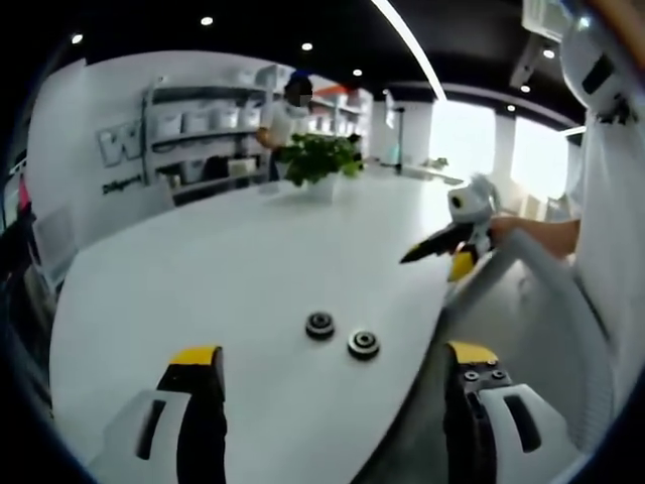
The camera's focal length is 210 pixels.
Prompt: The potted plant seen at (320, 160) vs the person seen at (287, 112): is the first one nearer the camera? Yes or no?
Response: Yes

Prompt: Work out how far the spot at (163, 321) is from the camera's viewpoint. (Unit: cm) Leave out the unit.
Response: 28

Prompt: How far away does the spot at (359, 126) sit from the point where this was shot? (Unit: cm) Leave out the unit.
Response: 420

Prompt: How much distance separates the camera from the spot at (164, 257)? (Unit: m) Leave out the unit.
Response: 0.46

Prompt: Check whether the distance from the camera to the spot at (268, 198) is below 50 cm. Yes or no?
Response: No

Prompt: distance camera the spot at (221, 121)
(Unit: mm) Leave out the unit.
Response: 1743

